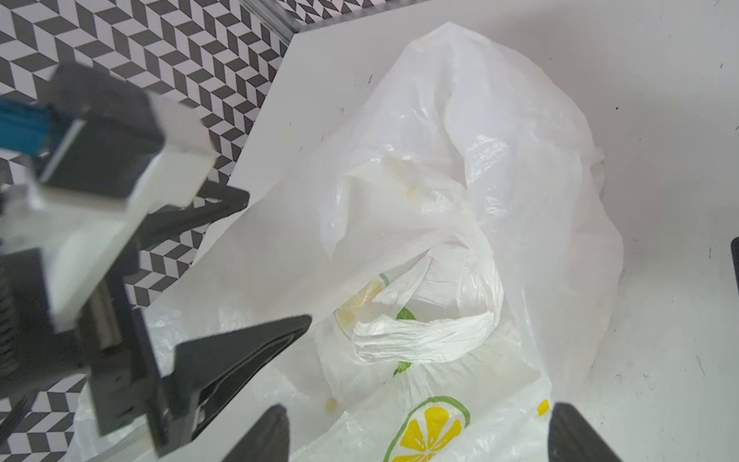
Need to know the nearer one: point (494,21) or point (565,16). Point (565,16).
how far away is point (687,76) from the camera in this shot Roughly 235 mm.
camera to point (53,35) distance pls Roughly 479 mm.
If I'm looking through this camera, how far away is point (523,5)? Roughly 340 mm.
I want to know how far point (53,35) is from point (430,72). Roughly 513 mm.
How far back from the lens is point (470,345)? Roughly 276 mm.
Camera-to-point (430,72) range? Roughly 212 mm.
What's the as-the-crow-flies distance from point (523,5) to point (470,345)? Roughly 293 mm.
